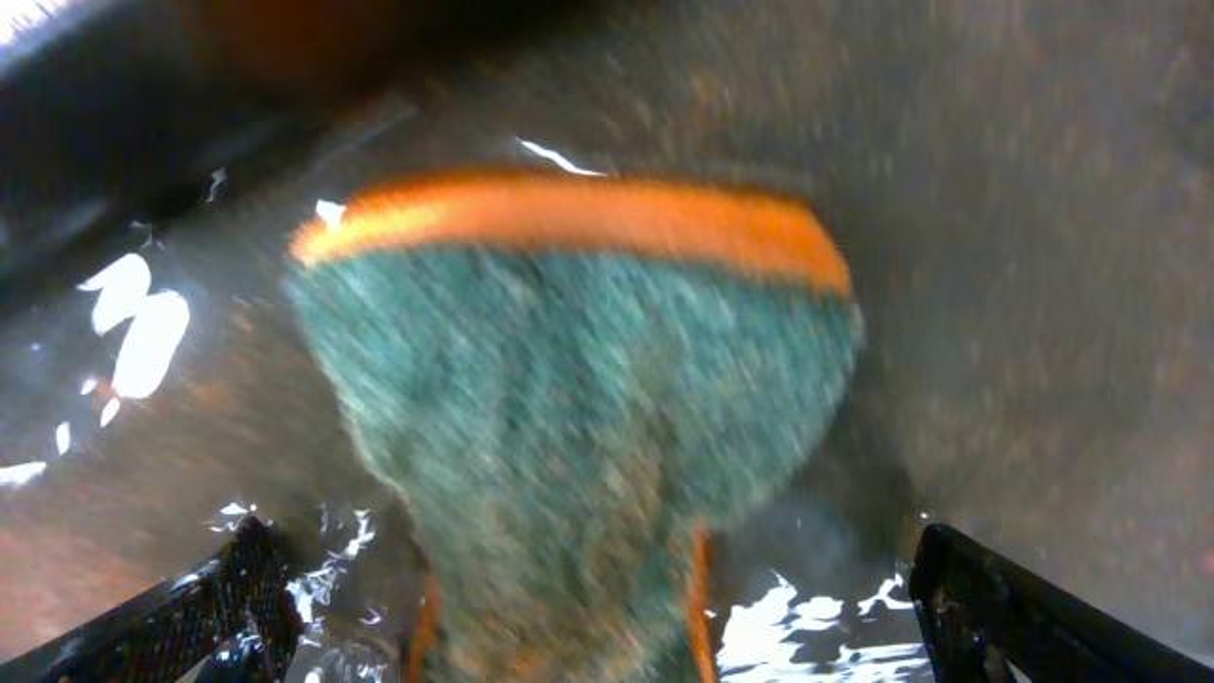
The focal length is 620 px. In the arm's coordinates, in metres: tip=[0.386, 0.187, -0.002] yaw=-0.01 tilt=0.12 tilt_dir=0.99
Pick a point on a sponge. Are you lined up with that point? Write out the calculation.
Sponge: at (583, 334)
Where the gripper would land: (601, 559)
Error right in the picture ~ -0.002 m
Error up in the picture ~ 0.037 m
Picture right, in the arm's axes = (cos(yaw), sin(yaw)) = (cos(-0.01), sin(-0.01)) = (1.000, -0.010)
Picture up, in the arm's axes = (-sin(yaw), cos(yaw)) = (0.010, 1.000)
Move = error right * picture right + error up * picture up = -0.002 * (1.000, -0.010) + 0.037 * (0.010, 1.000) = (-0.002, 0.037) m
Goal = tip + move = (0.386, 0.187) + (-0.002, 0.037) = (0.384, 0.224) m
Distance to move = sqrt((-0.002)**2 + 0.037**2) = 0.037 m
Lined up (within 0.02 m)? 0.037 >= 0.02, so no
